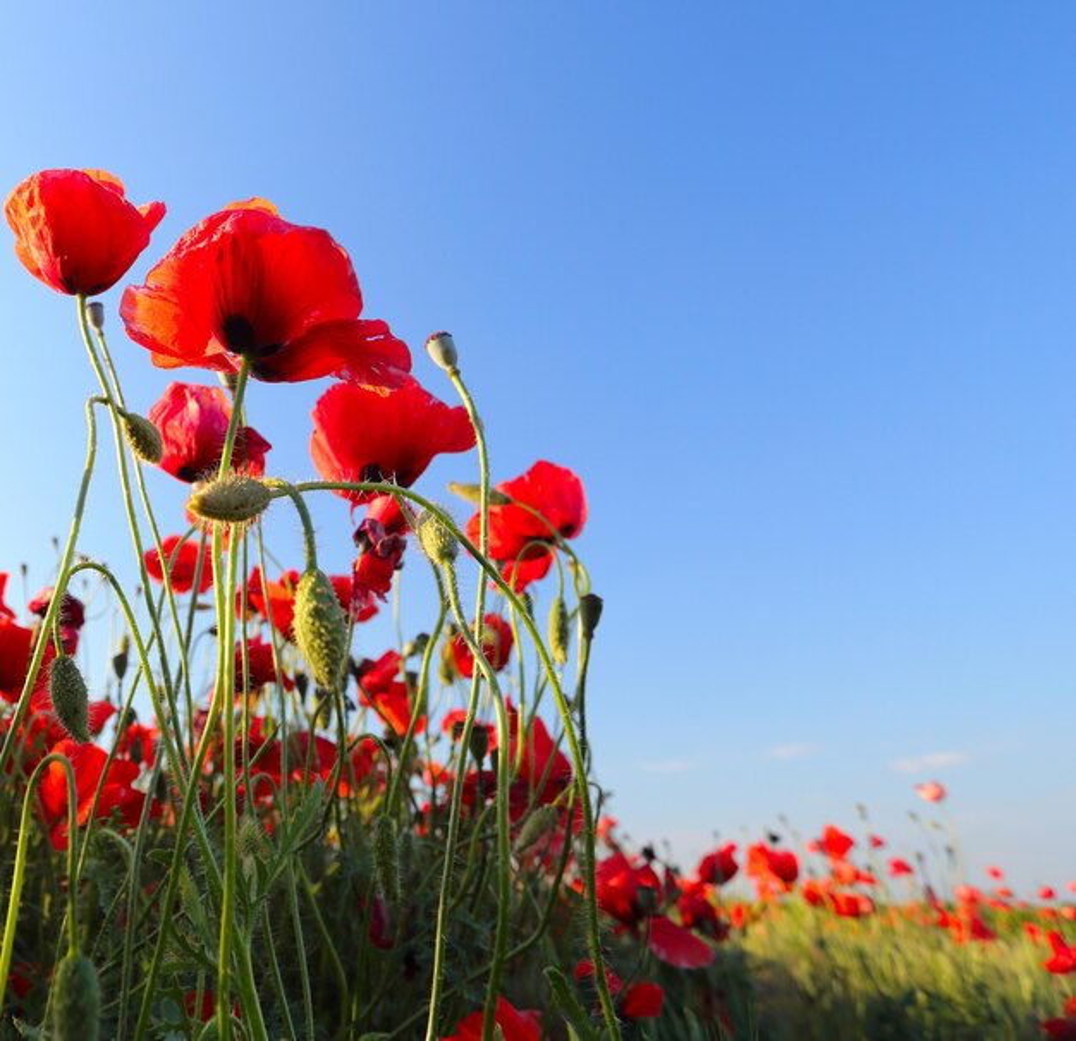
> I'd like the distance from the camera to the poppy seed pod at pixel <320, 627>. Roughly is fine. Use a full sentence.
The poppy seed pod at pixel <320, 627> appears at a camera distance of 31 cm.
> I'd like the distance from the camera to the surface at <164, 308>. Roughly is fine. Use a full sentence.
The surface at <164, 308> appears at a camera distance of 38 cm.
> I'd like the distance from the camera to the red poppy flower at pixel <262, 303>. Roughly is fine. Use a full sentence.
The red poppy flower at pixel <262, 303> appears at a camera distance of 37 cm.
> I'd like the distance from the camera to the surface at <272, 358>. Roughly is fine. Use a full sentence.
The surface at <272, 358> appears at a camera distance of 38 cm.
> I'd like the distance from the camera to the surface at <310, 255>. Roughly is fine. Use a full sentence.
The surface at <310, 255> appears at a camera distance of 37 cm.
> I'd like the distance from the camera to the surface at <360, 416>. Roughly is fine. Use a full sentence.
The surface at <360, 416> appears at a camera distance of 45 cm.
